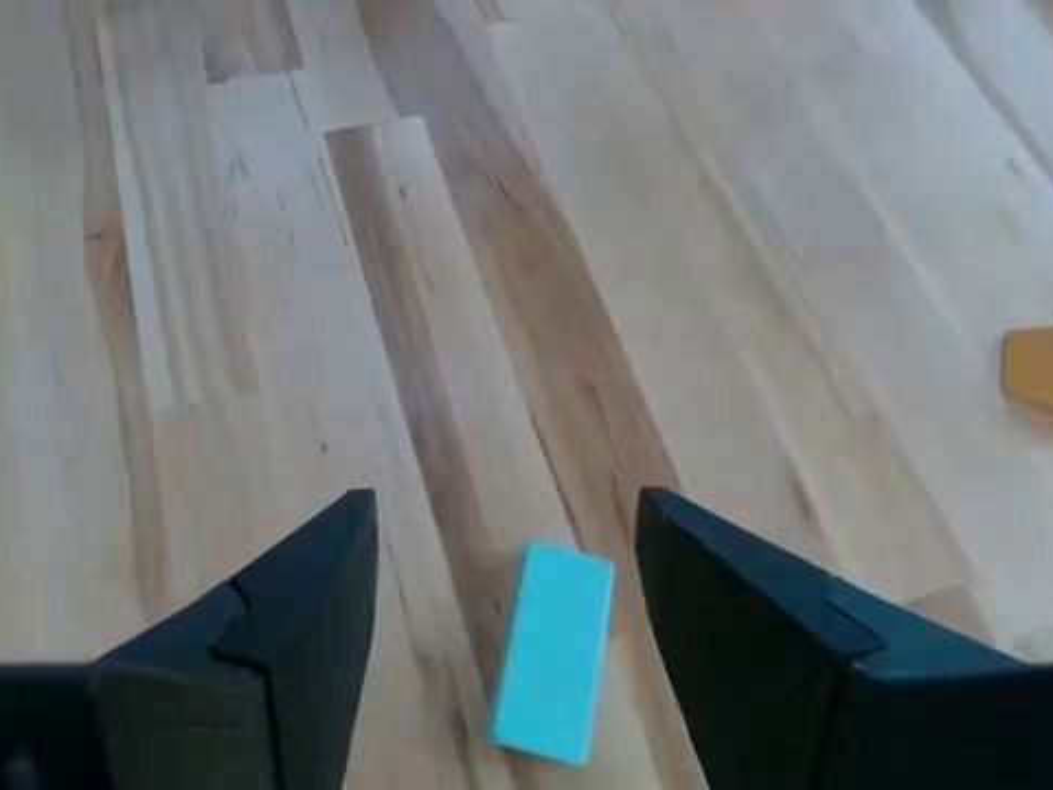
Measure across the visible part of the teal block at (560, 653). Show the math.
True size ~ 3.0 cm
Opposite edges: (506, 646), (604, 660)
Size in pixels = sqrt((604 - 506)**2 + (660 - 646)**2) = 99 px
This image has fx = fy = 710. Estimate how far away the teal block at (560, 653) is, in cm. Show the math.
Distance = focal length * true size / size in pixels = 710 * 3.0 / 99 = 21.5 cm
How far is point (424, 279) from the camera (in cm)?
28.2
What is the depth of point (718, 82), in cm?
33.5
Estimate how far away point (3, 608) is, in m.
0.224
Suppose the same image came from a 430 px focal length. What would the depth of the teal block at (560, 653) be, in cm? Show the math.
Distance = focal length * true size / size in pixels = 430 * 3.0 / 99 = 13.0 cm
